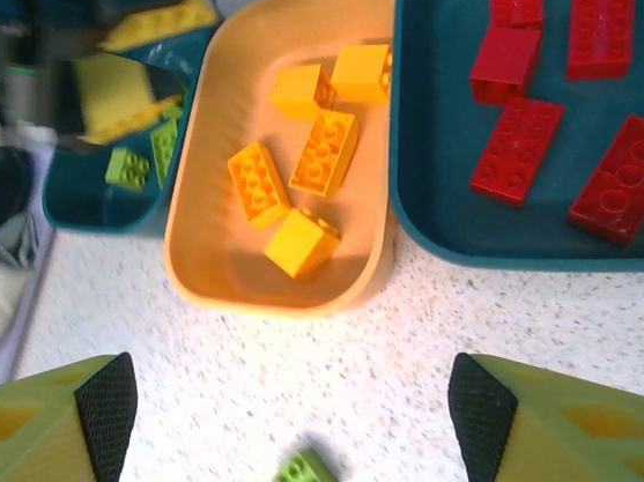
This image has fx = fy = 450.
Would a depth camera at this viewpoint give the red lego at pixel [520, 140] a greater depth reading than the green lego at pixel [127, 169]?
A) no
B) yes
A) no

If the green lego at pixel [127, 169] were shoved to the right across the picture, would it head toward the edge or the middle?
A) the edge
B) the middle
B) the middle

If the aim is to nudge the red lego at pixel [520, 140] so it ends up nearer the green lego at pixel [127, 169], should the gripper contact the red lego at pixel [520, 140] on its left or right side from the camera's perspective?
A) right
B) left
A) right

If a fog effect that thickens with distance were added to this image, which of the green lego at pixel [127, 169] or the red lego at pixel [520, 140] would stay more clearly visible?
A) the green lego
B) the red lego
B) the red lego

